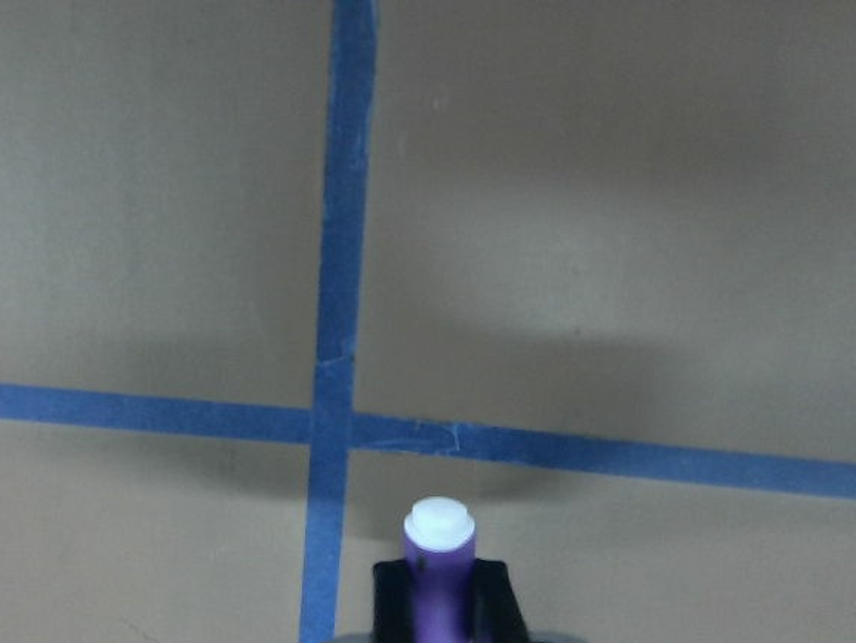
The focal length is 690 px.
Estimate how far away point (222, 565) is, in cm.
19.1
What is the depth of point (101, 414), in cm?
18.0
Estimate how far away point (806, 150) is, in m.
0.15
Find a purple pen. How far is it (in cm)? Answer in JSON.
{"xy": [439, 526], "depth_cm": 14.8}
